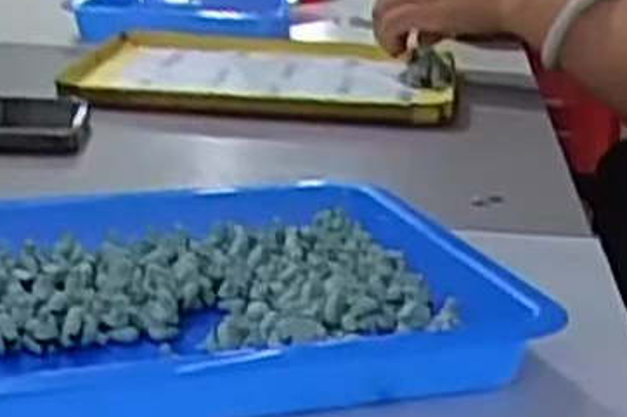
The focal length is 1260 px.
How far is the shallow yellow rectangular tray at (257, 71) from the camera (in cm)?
84.2
